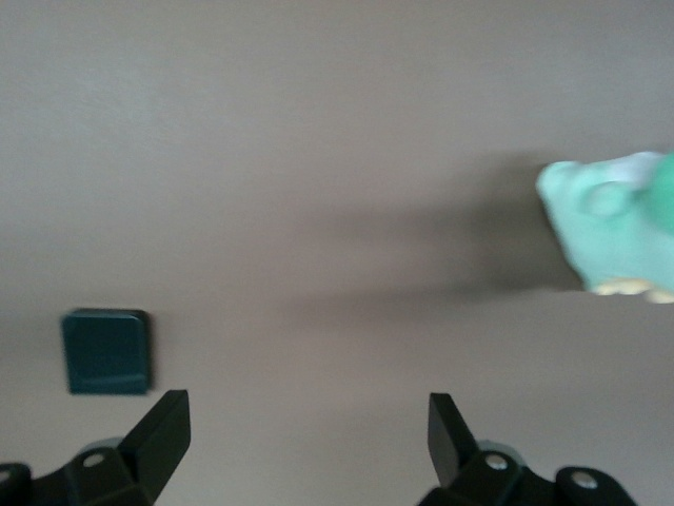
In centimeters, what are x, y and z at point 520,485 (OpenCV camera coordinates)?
(4.4, 5.6, 9.8)

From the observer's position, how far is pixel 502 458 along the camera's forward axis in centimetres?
10.5

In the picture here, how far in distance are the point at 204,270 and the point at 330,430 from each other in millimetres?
210

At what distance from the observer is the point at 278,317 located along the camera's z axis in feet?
1.283

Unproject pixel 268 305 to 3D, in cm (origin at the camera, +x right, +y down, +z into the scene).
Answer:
(-6.8, 4.8, 38.8)

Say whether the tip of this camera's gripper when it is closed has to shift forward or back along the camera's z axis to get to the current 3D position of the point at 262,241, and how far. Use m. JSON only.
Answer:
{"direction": "forward", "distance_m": 0.210}

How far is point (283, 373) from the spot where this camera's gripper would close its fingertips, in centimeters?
25.2

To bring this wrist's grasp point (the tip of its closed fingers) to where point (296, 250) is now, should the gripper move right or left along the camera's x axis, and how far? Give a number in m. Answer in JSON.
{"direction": "left", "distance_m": 0.029}

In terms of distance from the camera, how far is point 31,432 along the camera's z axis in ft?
1.314

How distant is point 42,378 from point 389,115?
0.410m

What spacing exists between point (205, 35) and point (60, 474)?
0.330m

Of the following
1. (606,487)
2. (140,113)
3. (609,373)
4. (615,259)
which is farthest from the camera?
(609,373)

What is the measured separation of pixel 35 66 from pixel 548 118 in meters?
0.438

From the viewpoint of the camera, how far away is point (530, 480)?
10.3cm

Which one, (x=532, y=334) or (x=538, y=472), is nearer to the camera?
(x=532, y=334)

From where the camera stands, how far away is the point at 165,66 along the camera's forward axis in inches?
13.17

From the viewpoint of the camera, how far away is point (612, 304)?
1.351 feet

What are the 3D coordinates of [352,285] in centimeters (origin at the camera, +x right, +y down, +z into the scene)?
(1.2, 2.9, 38.8)

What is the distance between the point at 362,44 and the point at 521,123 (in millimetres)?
158

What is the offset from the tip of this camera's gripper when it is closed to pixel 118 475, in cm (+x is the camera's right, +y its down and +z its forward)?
(-4.5, -0.4, -6.3)

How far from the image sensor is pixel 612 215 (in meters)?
0.291

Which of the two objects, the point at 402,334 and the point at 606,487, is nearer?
the point at 606,487

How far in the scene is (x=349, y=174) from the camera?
1.196 ft

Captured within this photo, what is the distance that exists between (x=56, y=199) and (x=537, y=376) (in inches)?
19.43

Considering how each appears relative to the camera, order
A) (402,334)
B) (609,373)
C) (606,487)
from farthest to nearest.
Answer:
(609,373) > (402,334) > (606,487)

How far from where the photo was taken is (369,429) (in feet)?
1.398
